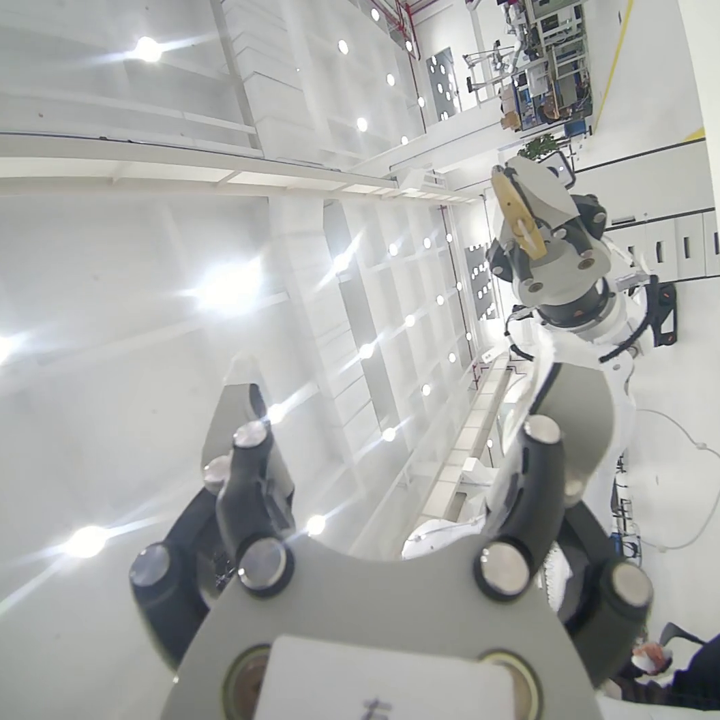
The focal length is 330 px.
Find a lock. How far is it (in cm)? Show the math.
Pixel: (513, 204)
Endpoints: (493, 170), (540, 258)
Span in the image = √((540 - 493)² + (258 - 170)²) = 100 px
Actual span ≈ 6.5 cm
Depth = focal length × actual span / span in the image = 330 × 6.5 / 100 = 21.4 cm
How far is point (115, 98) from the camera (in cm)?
275.1
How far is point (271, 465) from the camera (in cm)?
8.5
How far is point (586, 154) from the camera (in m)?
4.912
